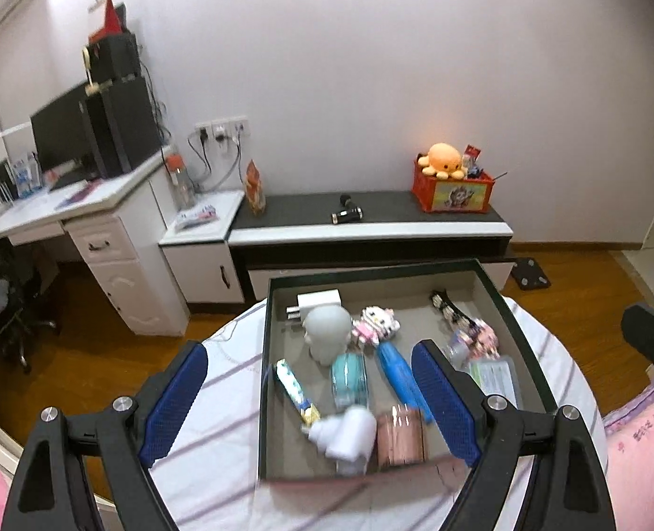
Using depth, how far is the white charger at (317, 297) from pixel (363, 154)? (in cm)
=> Approx. 104.2 cm
How much more depth does the white charger at (317, 297) have than the teal roll at (350, 381)? (in cm)
=> Approx. 8.1 cm
Tell me which of the pink block toy at (377, 325) and the striped white cloth at (219, 448) sits nearer to the lens.
=> The striped white cloth
What's the range from the camera to the dark-rimmed tray at (267, 378)? (in cm)
=> Approx. 25.7 cm
What's the depth of pixel (182, 29) in this frame? (in cm)
=> Approx. 78.1 cm
